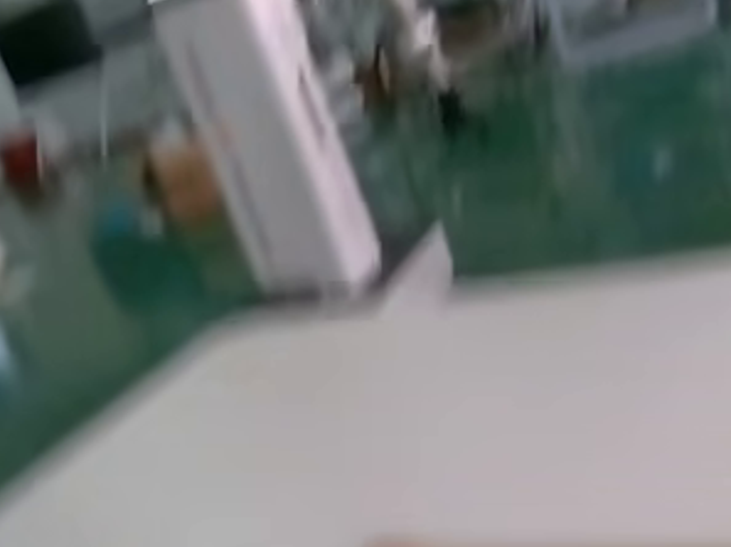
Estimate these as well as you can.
**Question:** Does the camera see the surface at [655, 107] at a greater distance than the surface at [252, 20]?
1: Yes 2: No
**Answer:** 1: Yes

**Question:** Tell me the distance from the viewpoint to the surface at [274, 222].
1: 8 feet 2: 4 feet
**Answer:** 1: 8 feet

**Question:** How much is the distance from the surface at [11, 282] to the surface at [252, 20]?
1: 3 feet 2: 6 feet 3: 13 feet
**Answer:** 3: 13 feet

